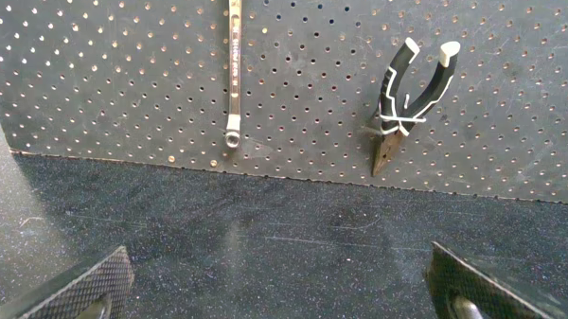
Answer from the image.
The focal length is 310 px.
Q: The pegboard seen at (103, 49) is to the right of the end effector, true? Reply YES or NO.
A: NO.
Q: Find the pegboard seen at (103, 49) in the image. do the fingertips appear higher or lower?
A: Lower.
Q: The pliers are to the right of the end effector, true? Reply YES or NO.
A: YES.
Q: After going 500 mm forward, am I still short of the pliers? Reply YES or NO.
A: NO.
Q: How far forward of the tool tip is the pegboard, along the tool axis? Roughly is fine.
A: Roughly 256 mm.
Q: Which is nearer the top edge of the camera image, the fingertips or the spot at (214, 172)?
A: The spot at (214, 172).
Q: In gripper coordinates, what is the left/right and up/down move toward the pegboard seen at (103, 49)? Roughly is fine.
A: Left: 195 mm, up: 24 mm.
